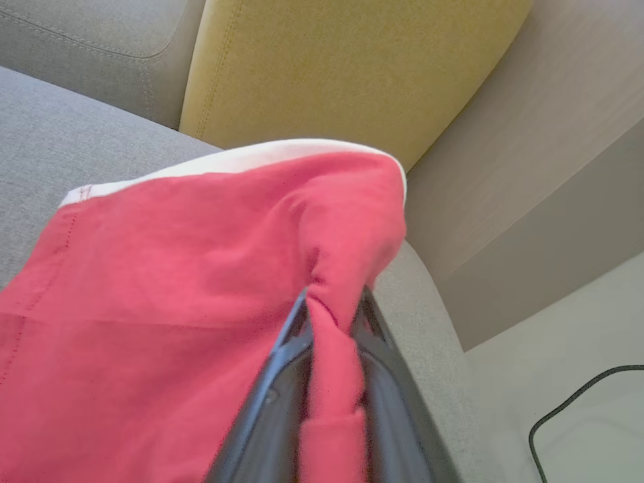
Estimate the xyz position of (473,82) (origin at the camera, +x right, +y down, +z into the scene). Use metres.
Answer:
(0.177, -0.185, 0.393)

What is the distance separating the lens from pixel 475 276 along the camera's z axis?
16.04 inches

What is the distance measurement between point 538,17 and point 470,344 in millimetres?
497

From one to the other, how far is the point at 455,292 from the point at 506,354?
233 millimetres

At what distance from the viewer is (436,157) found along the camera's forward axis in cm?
46.2

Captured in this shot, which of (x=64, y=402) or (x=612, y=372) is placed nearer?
(x=64, y=402)

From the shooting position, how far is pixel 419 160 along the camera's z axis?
48.6 cm

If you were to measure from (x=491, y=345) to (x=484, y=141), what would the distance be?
373 millimetres

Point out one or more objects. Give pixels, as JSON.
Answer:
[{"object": "black cable", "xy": [596, 379]}, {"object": "garment", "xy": [169, 288]}]

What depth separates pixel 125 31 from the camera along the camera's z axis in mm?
417

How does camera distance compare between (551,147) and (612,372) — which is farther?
(612,372)

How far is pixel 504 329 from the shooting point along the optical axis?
559 mm

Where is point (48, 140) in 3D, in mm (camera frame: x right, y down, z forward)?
(-173, -64, 214)

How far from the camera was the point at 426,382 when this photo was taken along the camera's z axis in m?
0.243

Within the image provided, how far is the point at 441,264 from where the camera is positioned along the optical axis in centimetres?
41.5

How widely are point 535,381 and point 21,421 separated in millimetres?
620

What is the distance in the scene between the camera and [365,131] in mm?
421
